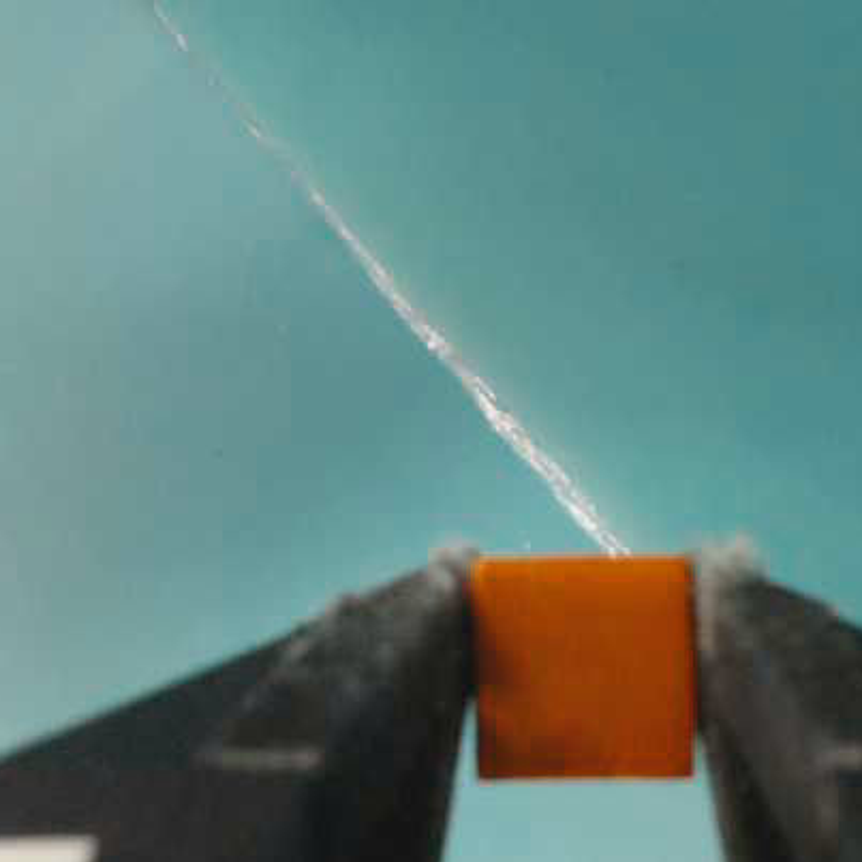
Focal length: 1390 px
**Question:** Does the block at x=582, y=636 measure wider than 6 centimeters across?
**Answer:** no

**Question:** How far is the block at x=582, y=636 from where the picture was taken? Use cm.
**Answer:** about 15.0 centimeters

